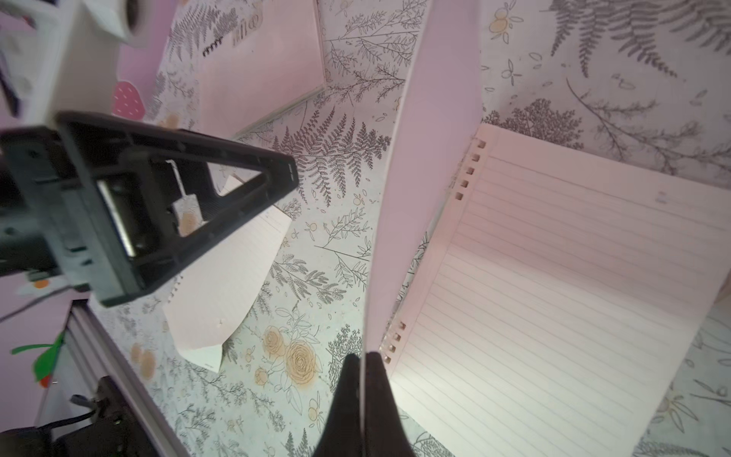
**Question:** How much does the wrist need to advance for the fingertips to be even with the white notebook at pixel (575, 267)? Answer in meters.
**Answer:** 0.078 meters.

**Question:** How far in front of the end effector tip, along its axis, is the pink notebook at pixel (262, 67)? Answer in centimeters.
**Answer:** 33.2 centimeters.

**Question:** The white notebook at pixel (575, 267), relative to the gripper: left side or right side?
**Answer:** Right.

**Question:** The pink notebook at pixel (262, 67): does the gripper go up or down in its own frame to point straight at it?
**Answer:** Up.

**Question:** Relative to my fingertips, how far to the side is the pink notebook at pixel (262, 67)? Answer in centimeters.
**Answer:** Left: 13.6 centimeters.

